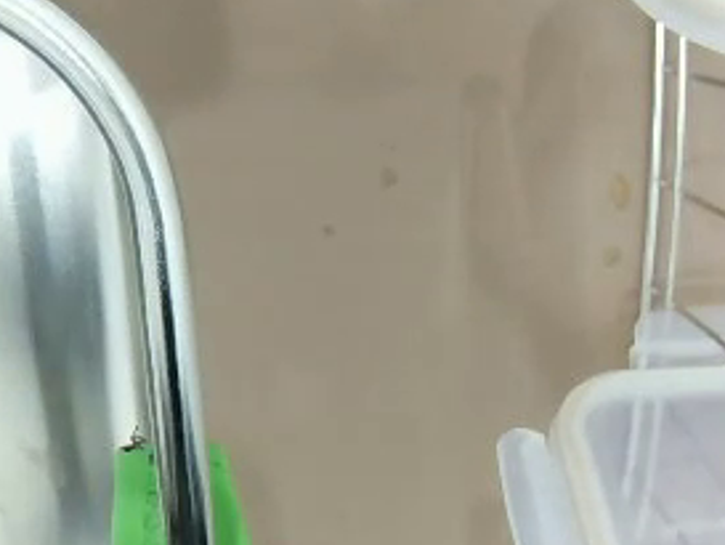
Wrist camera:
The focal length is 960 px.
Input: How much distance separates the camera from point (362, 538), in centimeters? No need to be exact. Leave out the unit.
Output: 36
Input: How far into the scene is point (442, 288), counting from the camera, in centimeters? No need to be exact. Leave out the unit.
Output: 33
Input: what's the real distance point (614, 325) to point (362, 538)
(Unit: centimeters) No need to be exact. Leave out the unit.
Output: 12
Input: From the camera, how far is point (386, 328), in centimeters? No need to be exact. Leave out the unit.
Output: 33
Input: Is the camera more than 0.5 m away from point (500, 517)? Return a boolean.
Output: False
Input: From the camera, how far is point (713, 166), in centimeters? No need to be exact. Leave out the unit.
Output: 32
